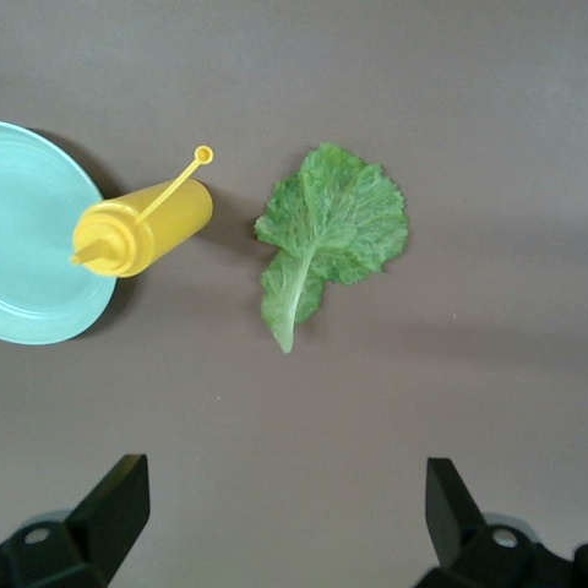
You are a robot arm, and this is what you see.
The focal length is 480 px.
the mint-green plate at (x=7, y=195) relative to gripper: 27 centimeters left, 12 centimeters up, 27 centimeters forward.
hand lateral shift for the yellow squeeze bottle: 10 centimeters left.
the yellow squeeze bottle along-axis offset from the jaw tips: 12 centimeters.
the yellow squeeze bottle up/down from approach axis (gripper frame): 8 centimeters up.
